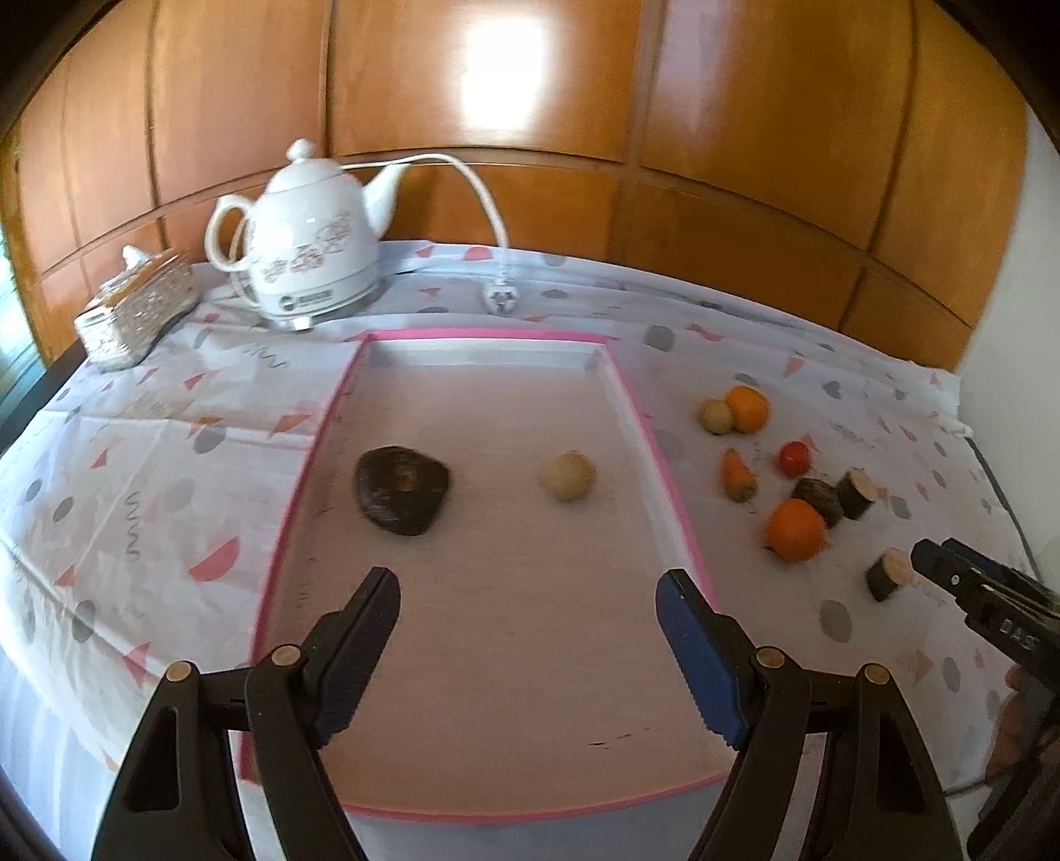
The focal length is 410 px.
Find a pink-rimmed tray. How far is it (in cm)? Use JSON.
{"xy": [663, 481], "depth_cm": 20.2}
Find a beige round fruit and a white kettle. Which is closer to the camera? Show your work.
Beige round fruit: pixel (568, 477), depth ≈ 20.8 cm
White kettle: pixel (312, 246), depth ≈ 29.9 cm
Depths: 20.8 < 29.9
Answer: beige round fruit
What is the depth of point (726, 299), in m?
0.459
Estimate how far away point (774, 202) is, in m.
0.368
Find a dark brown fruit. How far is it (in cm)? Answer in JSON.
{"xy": [403, 491], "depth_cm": 18.5}
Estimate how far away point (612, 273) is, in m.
0.448
